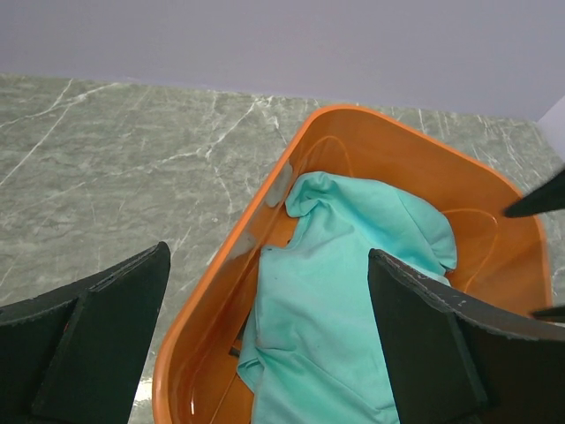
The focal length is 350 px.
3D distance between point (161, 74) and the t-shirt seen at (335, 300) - 465 mm
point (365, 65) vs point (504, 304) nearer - Point (504, 304)
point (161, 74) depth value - 572 mm
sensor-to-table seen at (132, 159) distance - 487 mm
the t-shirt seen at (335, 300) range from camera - 354 mm
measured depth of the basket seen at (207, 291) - 245 mm
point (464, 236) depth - 437 mm
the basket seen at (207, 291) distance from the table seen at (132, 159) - 318 mm
